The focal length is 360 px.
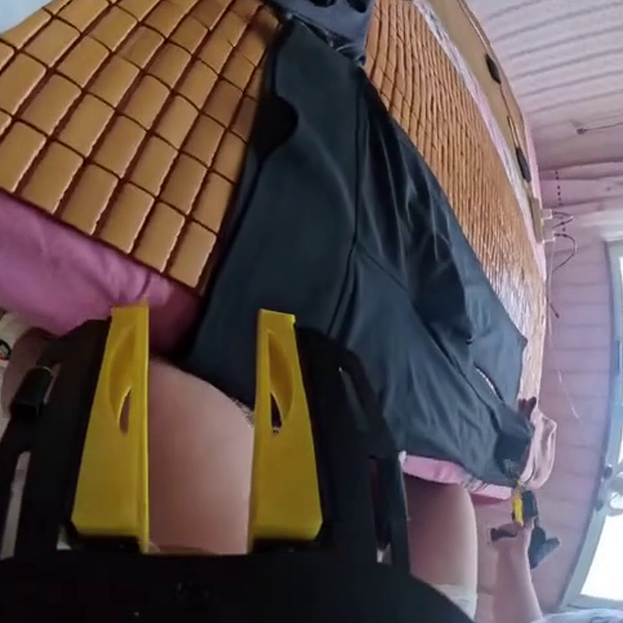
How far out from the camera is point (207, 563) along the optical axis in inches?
1.92

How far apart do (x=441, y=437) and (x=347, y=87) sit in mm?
479

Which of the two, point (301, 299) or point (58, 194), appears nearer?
point (58, 194)

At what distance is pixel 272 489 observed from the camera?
68 mm

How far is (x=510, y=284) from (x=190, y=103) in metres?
0.984

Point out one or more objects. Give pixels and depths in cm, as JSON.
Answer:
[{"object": "black long pants", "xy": [369, 241], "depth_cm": 35.1}, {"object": "bamboo mat", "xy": [99, 114], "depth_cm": 17.4}]

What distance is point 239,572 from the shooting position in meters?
0.049

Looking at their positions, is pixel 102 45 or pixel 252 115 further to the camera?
pixel 252 115

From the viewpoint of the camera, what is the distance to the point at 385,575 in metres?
0.054

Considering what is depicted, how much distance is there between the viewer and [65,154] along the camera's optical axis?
0.160m

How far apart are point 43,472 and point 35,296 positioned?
0.541ft

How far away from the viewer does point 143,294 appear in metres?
0.204

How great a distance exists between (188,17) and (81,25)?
0.311ft

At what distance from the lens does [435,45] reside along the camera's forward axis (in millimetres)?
724

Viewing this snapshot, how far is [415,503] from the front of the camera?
0.650 meters

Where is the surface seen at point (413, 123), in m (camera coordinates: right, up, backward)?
(0.170, 0.281, -0.518)

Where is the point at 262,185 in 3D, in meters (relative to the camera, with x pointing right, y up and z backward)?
(-0.033, 0.093, -0.258)

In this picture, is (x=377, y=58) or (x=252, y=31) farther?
(x=377, y=58)
